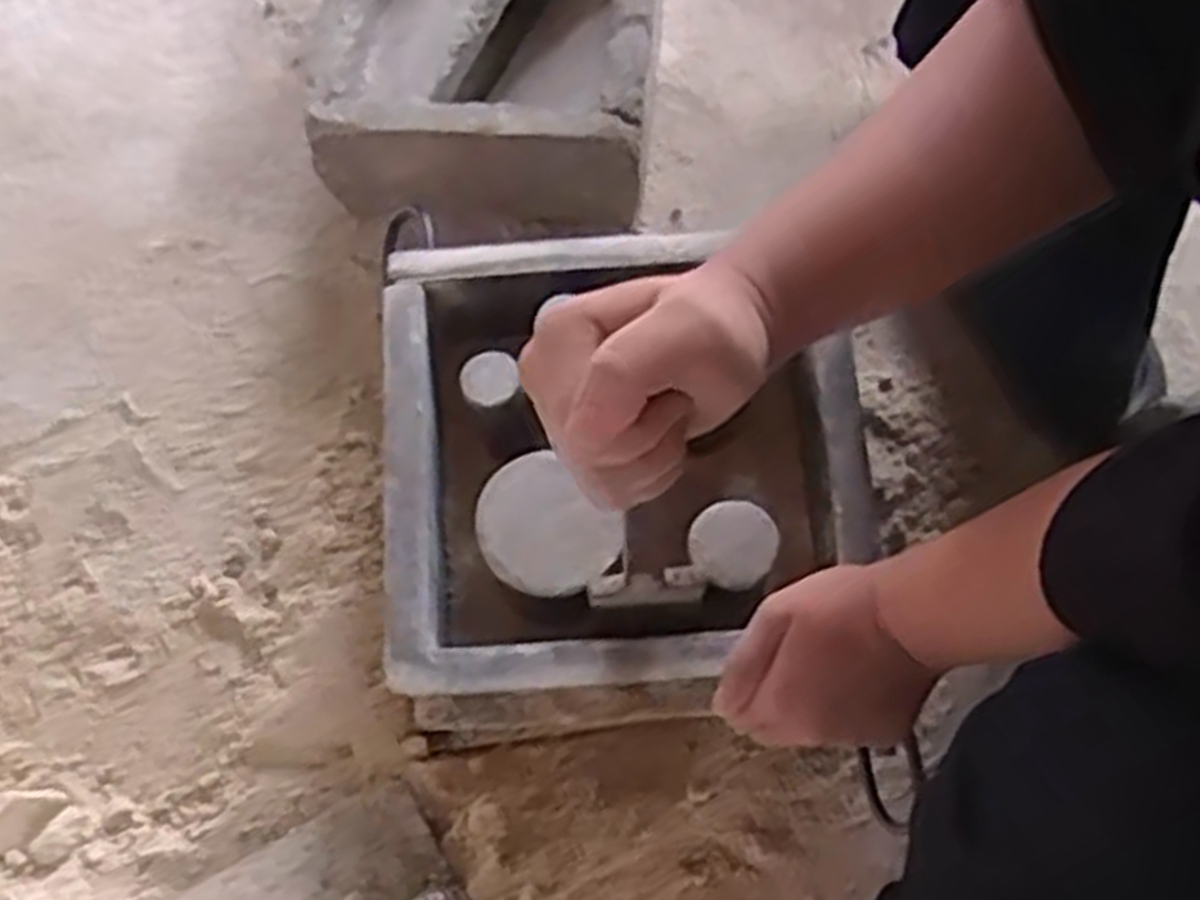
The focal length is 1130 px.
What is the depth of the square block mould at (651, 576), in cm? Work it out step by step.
Endpoints: (622, 232), (622, 728)
Physical size: about 26.3 cm
Size in the image = 728 - 232 = 496 px
Depth = focal length * physical size / size in the image = 1130 * 26.3 / 496 = 59.9 cm
